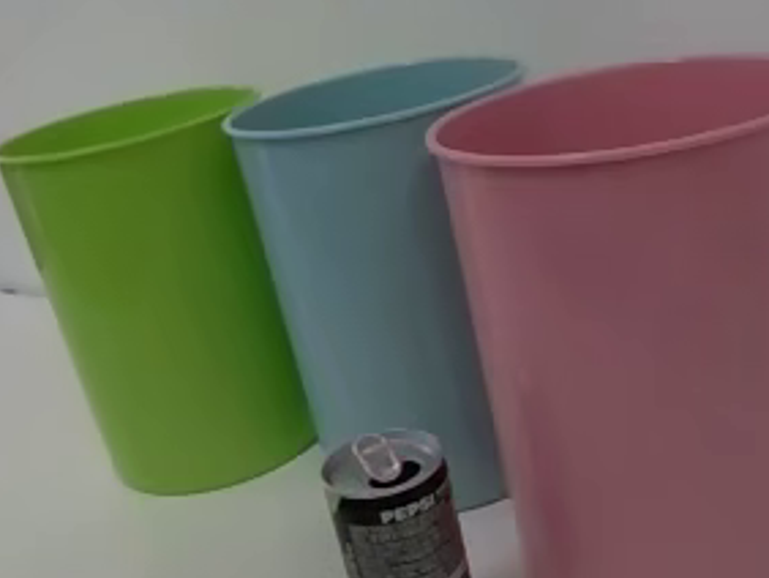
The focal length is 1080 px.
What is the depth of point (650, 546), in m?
0.444
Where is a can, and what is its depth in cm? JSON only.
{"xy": [407, 560], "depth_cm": 43.9}
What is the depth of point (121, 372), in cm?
64.8
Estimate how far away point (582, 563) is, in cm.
46.7
